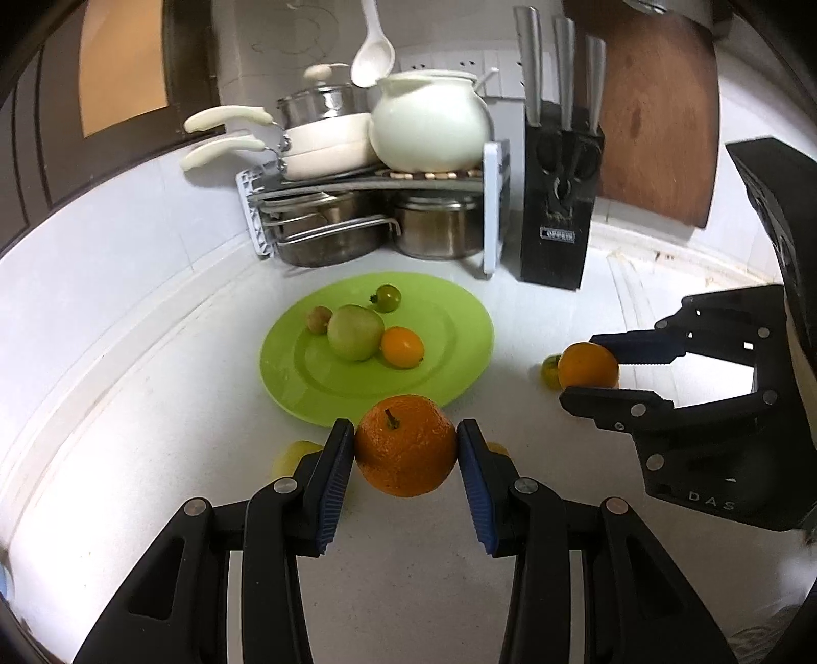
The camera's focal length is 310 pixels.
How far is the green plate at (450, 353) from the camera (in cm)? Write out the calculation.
Physical size: about 21.8 cm
Opposite edges: (259, 372), (491, 320)
Size in the image = sqrt((491 - 259)^2 + (372 - 320)^2) = 238 px
Distance from the camera = focal length * physical size / size in the image = 310 * 21.8 / 238 = 28.4 cm
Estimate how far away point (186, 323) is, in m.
0.384
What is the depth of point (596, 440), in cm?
19.9
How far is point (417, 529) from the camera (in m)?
0.169
